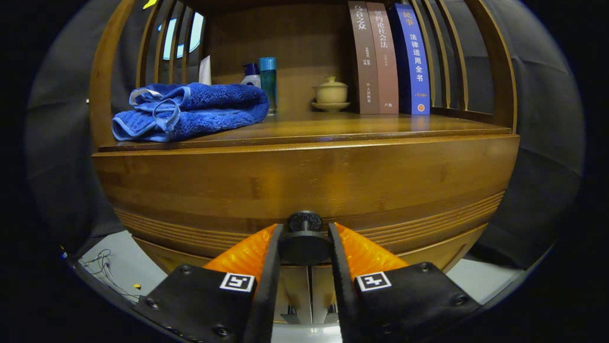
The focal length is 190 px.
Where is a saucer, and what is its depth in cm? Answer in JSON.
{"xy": [330, 107], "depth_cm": 38.5}
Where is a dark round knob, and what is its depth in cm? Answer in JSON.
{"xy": [304, 237], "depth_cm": 10.9}
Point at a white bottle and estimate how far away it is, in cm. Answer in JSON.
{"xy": [251, 75], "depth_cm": 39.7}
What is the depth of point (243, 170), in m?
0.14
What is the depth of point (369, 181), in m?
0.14
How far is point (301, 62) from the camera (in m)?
0.44
